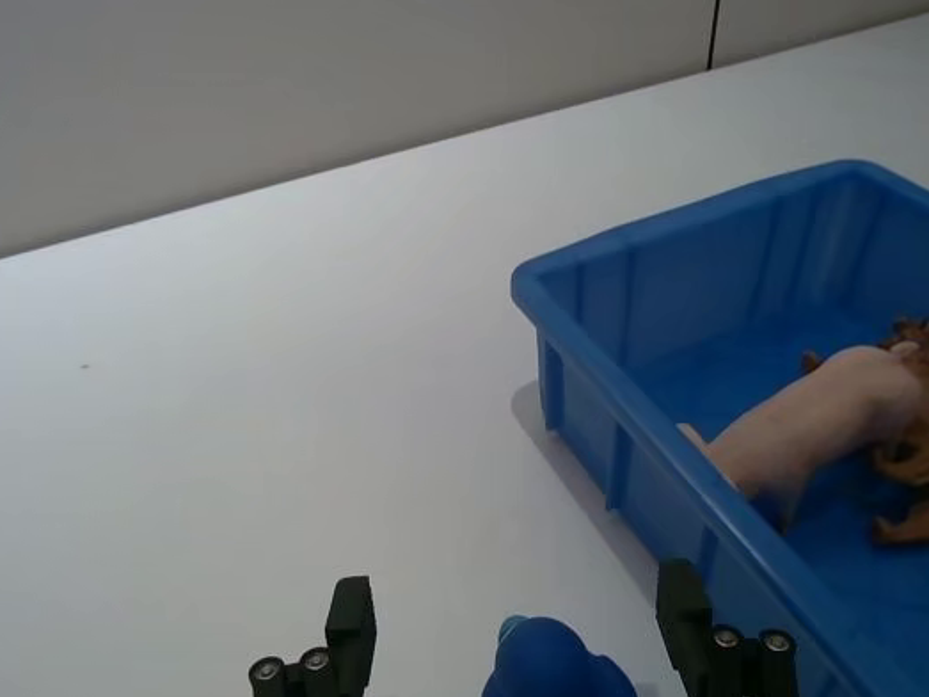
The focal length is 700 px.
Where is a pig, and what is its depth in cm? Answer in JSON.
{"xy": [819, 420], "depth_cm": 21.8}
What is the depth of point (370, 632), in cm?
17.3
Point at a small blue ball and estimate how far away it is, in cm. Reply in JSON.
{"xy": [555, 696], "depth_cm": 17.4}
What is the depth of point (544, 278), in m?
0.258
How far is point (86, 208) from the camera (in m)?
0.439
